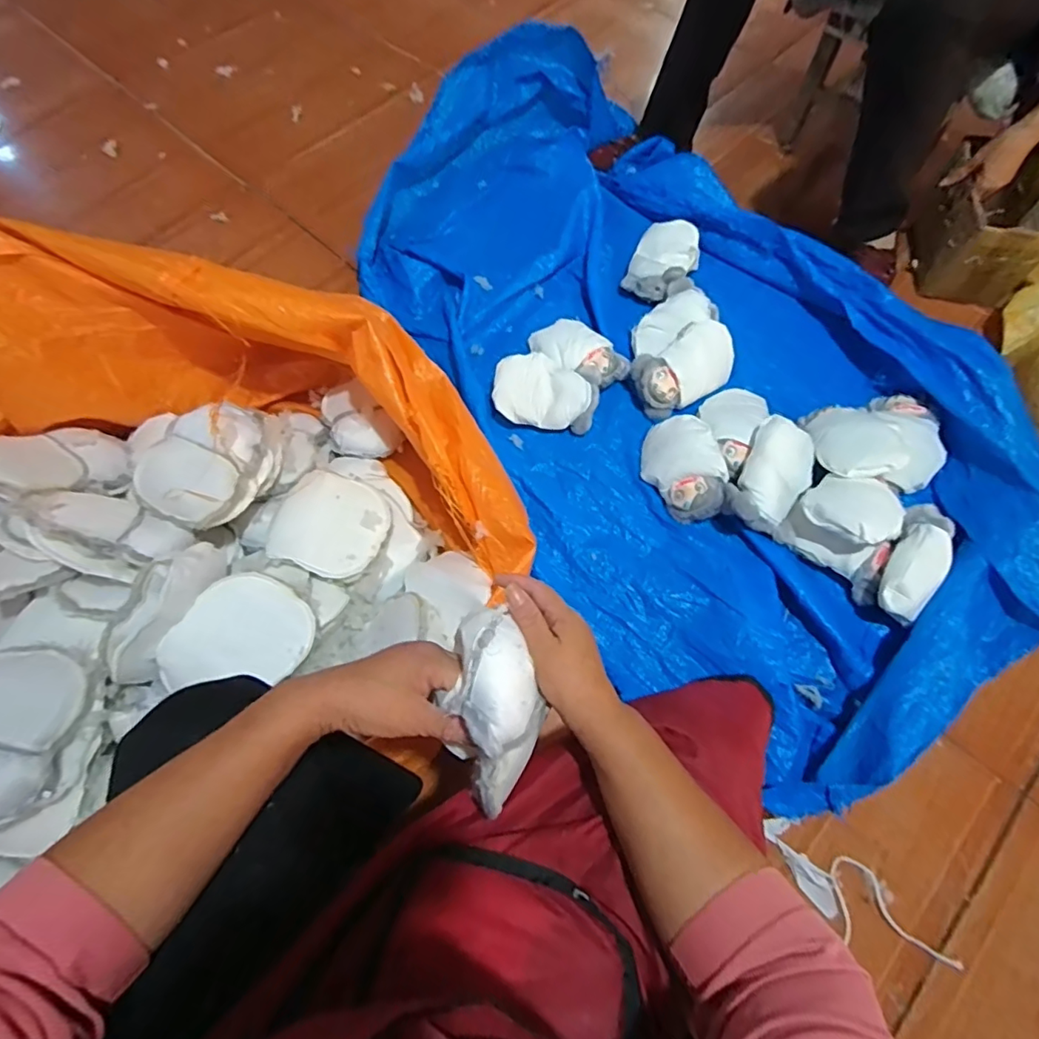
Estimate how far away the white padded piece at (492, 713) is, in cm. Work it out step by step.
Edge pixels: (502, 607), (492, 819)
Physical size ≈ 16.0 cm
Size in pixels = √((502 - 492)² + (819 - 607)²) = 212 px
Focal length ≈ 550 px
Depth = focal length · physical size / size in pixels = 550 · 16.0 / 212 = 41.5 cm
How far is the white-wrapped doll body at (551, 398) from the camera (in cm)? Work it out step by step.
Edge pixels: (491, 393), (599, 393)
Physical size ≈ 19.0 cm
Size in pixels = 599 - 491 = 108 px
Depth = focal length · physical size / size in pixels = 550 · 19.0 / 108 = 96.8 cm
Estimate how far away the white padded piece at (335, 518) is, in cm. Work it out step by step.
Edge pixels: (279, 506), (381, 545)
Physical size ≈ 16.0 cm
Size in pixels = √((381 - 279)² + (545 - 506)²) = 109 px
Depth = focal length · physical size / size in pixels = 550 · 16.0 / 109 = 80.7 cm
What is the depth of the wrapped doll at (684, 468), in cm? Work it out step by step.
Edge pixels: (685, 414), (685, 523)
Physical size ≈ 17.8 cm
Size in pixels = 523 - 414 = 109 px
Depth = focal length · physical size / size in pixels = 550 · 17.8 / 109 = 89.8 cm
